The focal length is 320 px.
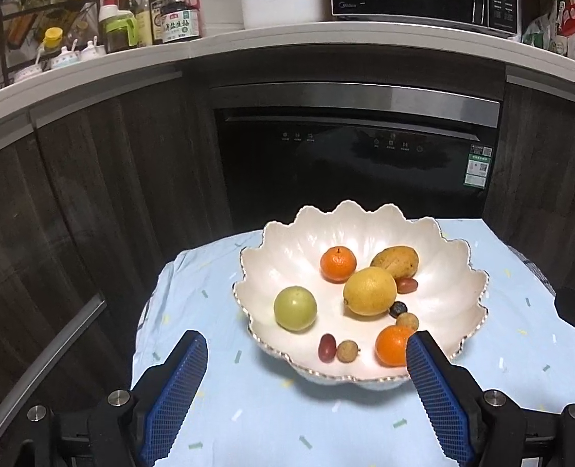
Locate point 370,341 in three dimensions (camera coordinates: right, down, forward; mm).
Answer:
(89, 117, 322)

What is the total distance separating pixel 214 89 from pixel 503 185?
24.97 inches

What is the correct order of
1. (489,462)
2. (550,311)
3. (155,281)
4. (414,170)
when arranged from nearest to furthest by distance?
(489,462) → (550,311) → (414,170) → (155,281)

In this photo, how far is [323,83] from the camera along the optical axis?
548mm

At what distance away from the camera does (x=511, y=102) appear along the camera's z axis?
418 millimetres

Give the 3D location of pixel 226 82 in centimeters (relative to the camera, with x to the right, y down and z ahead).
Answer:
(-13.6, -32.6, 62.0)

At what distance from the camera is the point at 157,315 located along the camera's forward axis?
0.366m

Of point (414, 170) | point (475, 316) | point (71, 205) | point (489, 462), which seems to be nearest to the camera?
point (489, 462)

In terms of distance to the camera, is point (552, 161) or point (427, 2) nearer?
point (552, 161)

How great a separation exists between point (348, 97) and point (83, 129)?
1.542 feet

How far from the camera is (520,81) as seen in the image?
389 mm

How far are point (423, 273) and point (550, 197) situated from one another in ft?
1.216

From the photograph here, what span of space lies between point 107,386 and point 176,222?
39.2 cm

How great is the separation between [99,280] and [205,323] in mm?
283

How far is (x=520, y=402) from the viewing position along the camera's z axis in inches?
8.86

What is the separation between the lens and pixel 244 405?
27.4 centimetres

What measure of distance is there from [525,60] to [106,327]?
34.76 inches

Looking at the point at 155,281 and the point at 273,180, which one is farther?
the point at 273,180

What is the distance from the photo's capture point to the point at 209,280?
1.406 feet

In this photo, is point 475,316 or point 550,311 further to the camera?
point 550,311

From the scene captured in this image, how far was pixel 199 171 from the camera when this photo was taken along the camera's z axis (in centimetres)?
73.8

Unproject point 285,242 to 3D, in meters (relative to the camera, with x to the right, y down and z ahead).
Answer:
(-0.003, 0.012, 0.417)

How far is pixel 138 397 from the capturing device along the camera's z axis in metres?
0.072
